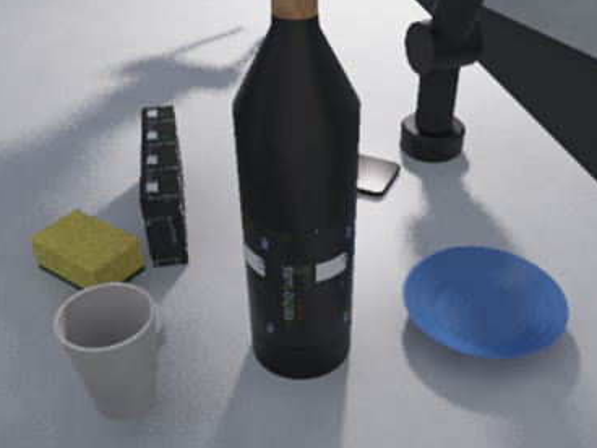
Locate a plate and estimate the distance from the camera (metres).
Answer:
(485, 302), 0.635 metres

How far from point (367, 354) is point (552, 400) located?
0.158m

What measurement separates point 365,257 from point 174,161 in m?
0.217

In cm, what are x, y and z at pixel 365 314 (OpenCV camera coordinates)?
(6.3, 8.4, 63.2)

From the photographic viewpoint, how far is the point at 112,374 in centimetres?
49.8

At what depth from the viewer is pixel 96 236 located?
0.669m

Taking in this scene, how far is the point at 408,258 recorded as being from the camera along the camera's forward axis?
696 millimetres

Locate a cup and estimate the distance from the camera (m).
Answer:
(120, 366), 0.495 m

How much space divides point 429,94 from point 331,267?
1.244ft

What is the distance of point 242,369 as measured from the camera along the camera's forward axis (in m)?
0.581

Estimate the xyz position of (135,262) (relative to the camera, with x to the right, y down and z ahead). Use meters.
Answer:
(-0.158, 0.038, 0.672)

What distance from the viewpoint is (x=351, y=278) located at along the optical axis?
53.8 centimetres

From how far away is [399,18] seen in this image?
124.2cm

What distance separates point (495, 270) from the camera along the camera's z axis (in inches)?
26.04

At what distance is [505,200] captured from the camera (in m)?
0.778

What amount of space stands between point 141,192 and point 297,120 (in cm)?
26.8
